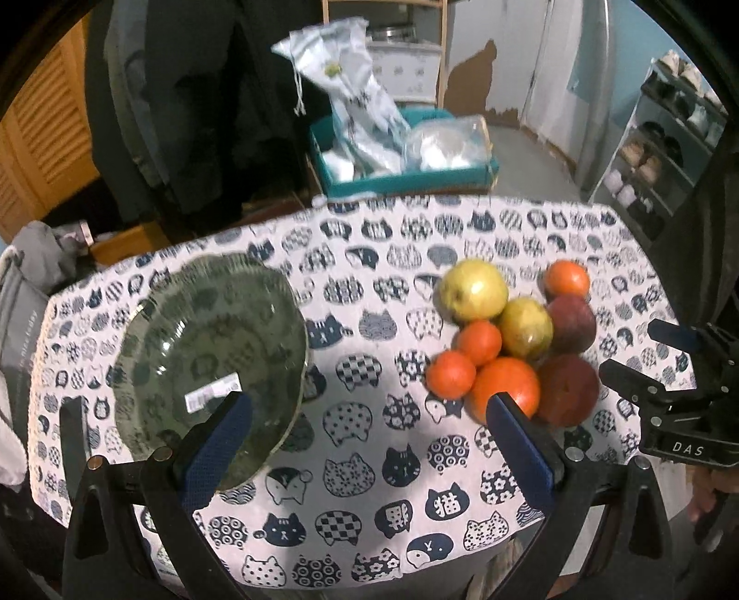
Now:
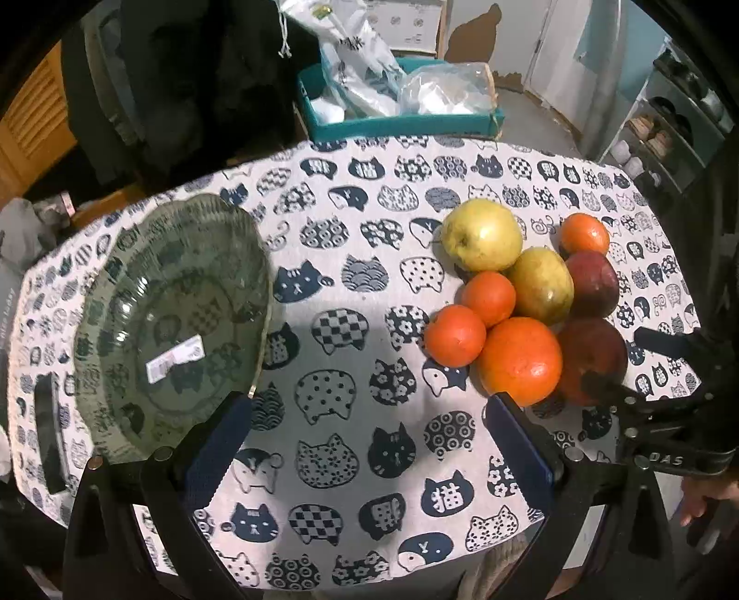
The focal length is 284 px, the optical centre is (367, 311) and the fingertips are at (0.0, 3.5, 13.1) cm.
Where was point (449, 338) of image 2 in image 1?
[446, 377]
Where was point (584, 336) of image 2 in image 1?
[560, 371]
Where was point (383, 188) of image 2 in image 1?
[391, 248]
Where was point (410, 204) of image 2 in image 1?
[414, 262]
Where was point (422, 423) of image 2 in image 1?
[425, 444]
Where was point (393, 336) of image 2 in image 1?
[401, 375]
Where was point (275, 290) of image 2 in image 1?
[304, 338]
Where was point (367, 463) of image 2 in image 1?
[381, 476]
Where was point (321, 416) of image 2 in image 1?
[344, 439]
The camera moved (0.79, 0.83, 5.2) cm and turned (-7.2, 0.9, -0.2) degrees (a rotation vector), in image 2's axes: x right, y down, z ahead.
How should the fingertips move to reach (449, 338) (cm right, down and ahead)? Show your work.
In image 1: (446, 377)
Lens distortion: too large to triangulate
Depth: about 18.3 cm
Right of the camera = (x - centre x) * depth / focal length = (449 - 367) * 18.3 / 284 = 5.3 cm
Down from the camera = (y - centre y) * depth / focal length = (338 - 311) * 18.3 / 284 = 1.7 cm
From the fingertips = (right, down, depth) - fingertips = (5.3, 1.7, 18.3) - (0.0, 3.5, 13.1) = (5.3, -1.8, 5.2) cm
Between the fingers? no
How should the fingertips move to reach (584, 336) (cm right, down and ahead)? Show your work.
In image 1: (560, 371)
Lens distortion: too large to triangulate
Depth: about 17.0 cm
Right of the camera: about 16.5 cm
Down from the camera: about 1.9 cm
From the fingertips = (right, down, depth) - fingertips = (16.5, 1.9, 17.0) - (0.0, 3.5, 13.1) = (16.5, -1.6, 3.9) cm
Between the fingers? no
